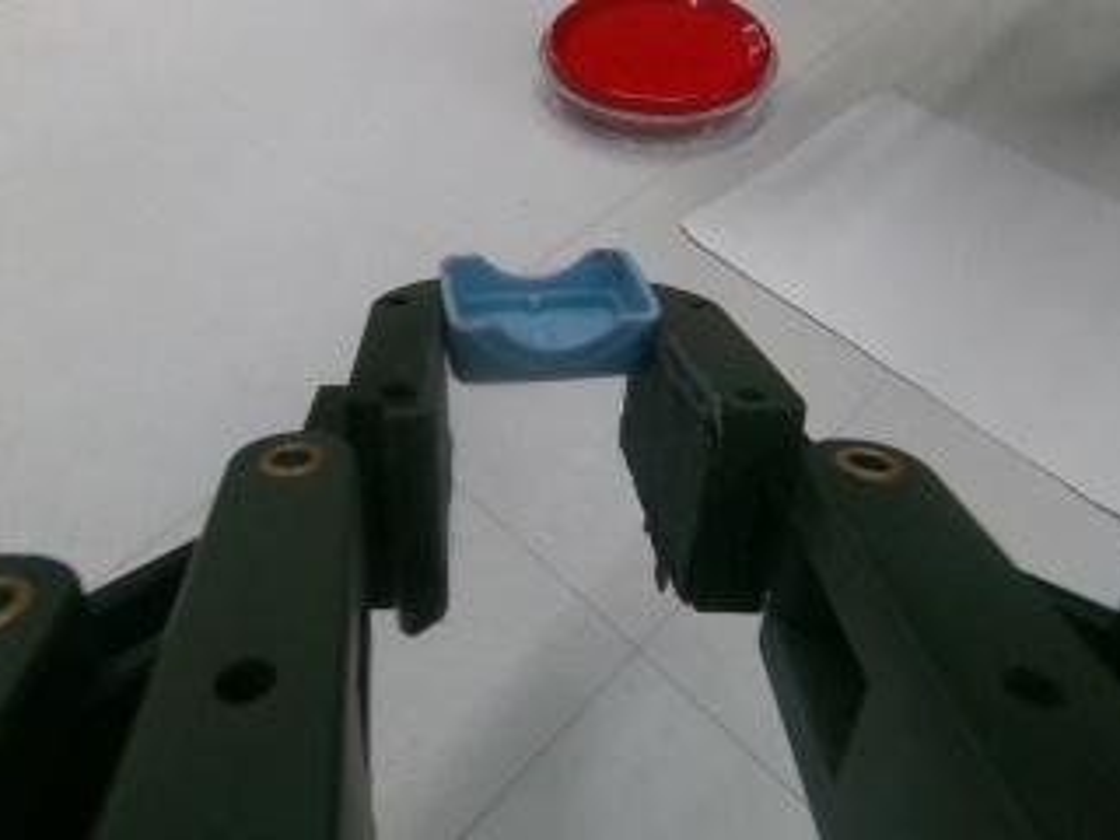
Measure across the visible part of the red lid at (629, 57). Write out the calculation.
Real size ≈ 7.4 cm
Edges: (547, 57), (771, 57)
Size in the image = 771 - 547 = 224 px
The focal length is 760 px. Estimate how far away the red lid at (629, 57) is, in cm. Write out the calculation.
Distance from the camera = focal length * real size / size in the image = 760 * 7.4 / 224 = 25.1 cm
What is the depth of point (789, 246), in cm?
21.9
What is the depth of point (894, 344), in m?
0.197
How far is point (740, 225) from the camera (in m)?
0.225
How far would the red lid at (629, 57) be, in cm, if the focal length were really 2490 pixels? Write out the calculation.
Distance from the camera = focal length * real size / size in the image = 2490 * 7.4 / 224 = 82.3 cm
